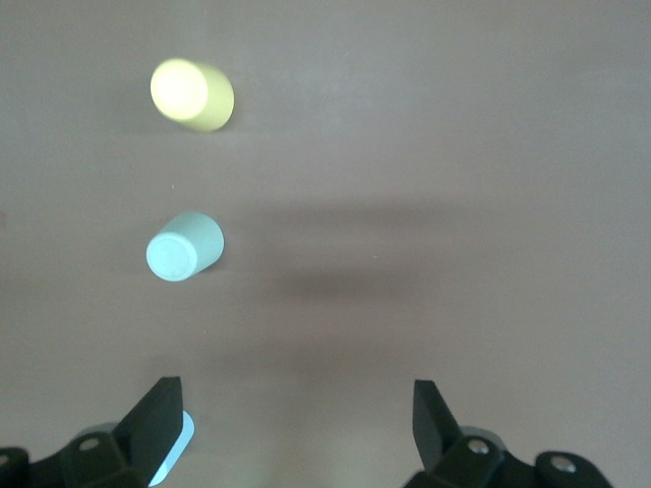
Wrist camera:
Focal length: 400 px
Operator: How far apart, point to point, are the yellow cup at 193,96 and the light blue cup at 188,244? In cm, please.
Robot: 14.8
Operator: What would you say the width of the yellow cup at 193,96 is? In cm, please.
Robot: 6.2
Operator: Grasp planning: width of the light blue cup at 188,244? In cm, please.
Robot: 6.3
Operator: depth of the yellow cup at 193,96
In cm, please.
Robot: 37.8
